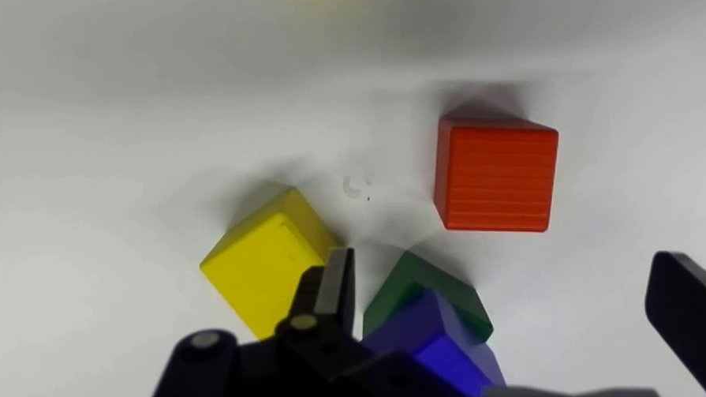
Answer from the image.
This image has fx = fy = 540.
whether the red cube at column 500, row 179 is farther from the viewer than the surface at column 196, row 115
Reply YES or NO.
NO

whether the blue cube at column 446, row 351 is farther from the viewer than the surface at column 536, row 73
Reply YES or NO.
NO

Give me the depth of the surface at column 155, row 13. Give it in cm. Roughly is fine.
about 28 centimeters

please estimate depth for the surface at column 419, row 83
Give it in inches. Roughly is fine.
about 11 inches

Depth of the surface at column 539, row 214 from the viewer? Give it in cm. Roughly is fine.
about 25 centimeters

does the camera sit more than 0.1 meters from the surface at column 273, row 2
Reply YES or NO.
YES

